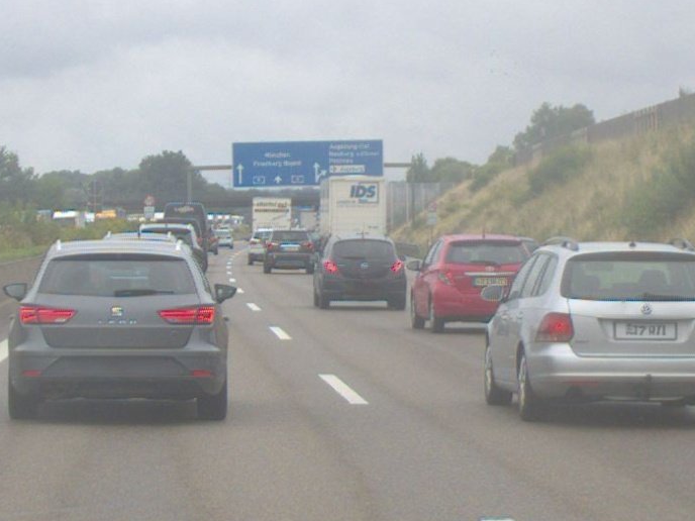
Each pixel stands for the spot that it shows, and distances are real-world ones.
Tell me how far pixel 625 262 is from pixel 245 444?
338 centimetres

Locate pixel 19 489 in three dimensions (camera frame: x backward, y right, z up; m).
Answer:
(-20.09, -1.91, -1.32)

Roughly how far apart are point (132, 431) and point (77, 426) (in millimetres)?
698

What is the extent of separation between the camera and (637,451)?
2456cm

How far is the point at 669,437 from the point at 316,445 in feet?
9.30

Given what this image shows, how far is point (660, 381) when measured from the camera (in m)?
25.6

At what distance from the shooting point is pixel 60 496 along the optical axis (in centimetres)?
1959

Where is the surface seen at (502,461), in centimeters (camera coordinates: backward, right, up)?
(-2310, 103, -133)

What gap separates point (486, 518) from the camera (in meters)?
18.5

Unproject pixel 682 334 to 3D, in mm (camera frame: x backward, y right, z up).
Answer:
(-25862, 2486, -548)

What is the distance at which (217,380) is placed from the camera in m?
25.0

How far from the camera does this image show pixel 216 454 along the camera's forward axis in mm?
23512

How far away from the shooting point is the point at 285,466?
22378 mm

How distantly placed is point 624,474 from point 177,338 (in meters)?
4.41

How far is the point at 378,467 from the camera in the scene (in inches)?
876

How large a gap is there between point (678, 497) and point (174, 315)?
602 centimetres

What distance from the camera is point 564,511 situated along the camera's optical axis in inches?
759
